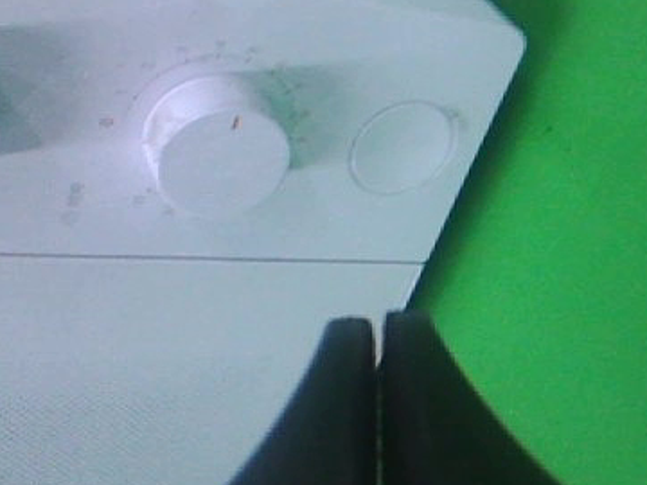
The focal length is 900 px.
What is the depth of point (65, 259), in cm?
25.4
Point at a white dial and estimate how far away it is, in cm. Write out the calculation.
Position in the image: (216, 144)
Opposite edges: (182, 83), (245, 208)
Apparent size = sqrt((245 - 182)^2 + (208 - 83)^2) = 140 px
True size: about 3.8 cm
Depth = focal length * true size / apparent size = 900 * 3.8 / 140 = 24.4 cm
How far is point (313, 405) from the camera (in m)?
0.09
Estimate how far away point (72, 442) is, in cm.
29.5
